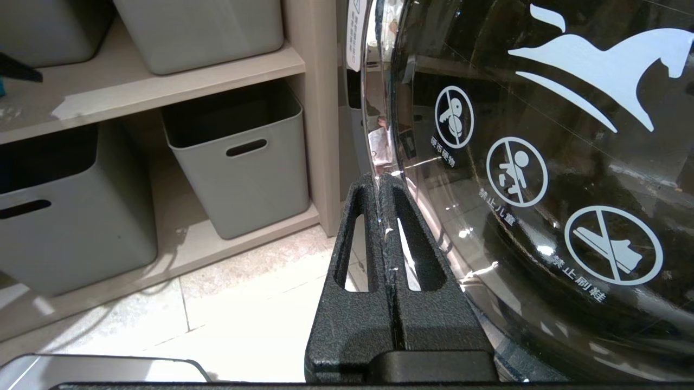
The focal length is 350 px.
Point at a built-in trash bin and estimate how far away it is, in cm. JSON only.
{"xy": [225, 164], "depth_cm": 67.3}
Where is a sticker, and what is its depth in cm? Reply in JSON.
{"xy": [512, 182], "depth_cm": 25.2}
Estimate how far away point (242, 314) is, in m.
0.757
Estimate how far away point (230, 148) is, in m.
0.650
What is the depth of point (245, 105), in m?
0.893
